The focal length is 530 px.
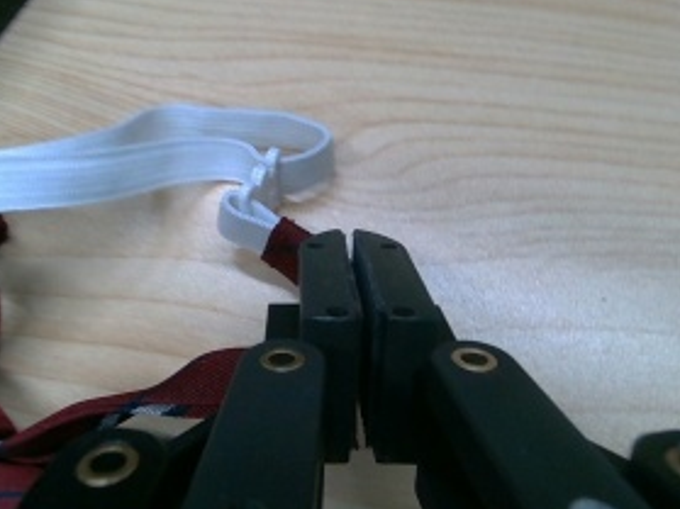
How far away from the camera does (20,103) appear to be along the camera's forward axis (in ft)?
0.47

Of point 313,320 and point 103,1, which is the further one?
point 103,1

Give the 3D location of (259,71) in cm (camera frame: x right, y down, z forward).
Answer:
(-2.2, -5.0, 14.3)

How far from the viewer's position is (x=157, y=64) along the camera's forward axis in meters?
0.15

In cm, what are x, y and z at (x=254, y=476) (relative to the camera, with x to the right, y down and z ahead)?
(-0.8, 2.2, 5.2)

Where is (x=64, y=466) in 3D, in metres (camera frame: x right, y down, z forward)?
(-0.030, 0.023, 0.055)

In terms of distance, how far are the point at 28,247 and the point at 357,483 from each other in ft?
0.31

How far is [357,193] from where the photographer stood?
0.417 feet

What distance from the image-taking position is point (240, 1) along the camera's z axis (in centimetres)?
15.4

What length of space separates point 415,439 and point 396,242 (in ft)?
0.14

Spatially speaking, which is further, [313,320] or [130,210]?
[130,210]

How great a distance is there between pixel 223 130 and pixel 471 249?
67 millimetres

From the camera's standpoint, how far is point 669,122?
131 mm

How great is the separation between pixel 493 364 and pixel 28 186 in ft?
0.29

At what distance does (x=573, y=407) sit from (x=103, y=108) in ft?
0.44

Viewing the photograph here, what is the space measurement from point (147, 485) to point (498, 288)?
0.09 metres

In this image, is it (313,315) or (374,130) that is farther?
(374,130)

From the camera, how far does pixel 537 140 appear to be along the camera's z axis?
13.1 cm

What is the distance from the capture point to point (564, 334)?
4.42 inches

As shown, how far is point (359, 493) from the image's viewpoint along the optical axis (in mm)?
99

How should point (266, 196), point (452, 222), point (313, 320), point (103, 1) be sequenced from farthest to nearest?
point (103, 1), point (452, 222), point (266, 196), point (313, 320)

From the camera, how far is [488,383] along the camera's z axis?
6.8cm

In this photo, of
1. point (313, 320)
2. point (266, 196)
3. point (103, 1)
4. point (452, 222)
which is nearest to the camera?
point (313, 320)
